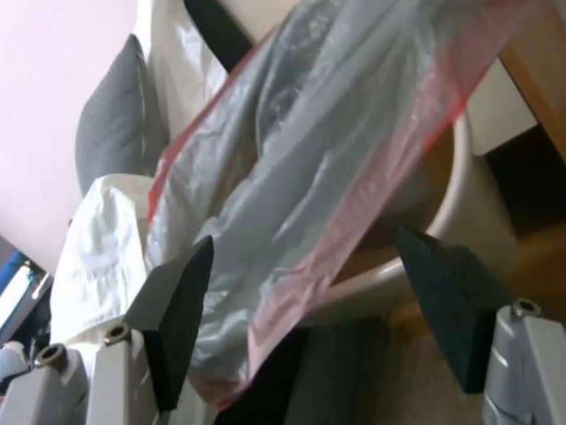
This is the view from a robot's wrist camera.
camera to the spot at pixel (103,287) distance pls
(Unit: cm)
around 38.1cm
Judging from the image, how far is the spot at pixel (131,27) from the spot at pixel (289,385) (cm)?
around 78.9cm
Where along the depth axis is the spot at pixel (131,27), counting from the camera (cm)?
around 81.4cm
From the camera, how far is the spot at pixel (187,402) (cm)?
around 41.3cm
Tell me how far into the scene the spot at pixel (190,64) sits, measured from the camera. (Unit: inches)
around 28.7in
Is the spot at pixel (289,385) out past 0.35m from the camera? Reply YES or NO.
YES
